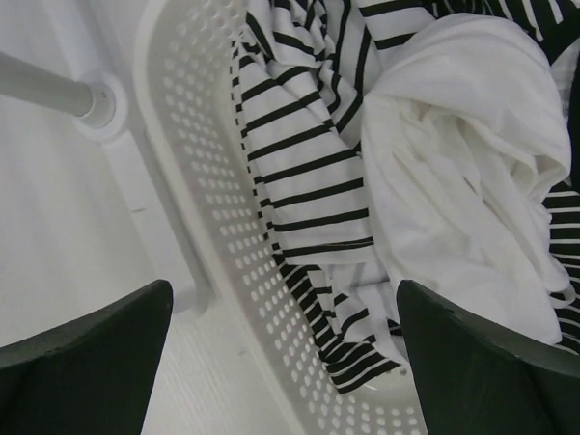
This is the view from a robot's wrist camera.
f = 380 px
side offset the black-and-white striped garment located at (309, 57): Right by 1.4 cm.
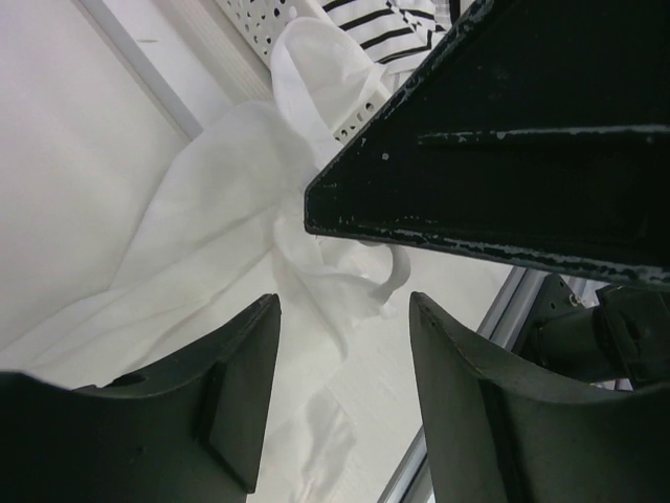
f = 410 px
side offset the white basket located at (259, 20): Left by 6.5 cm.
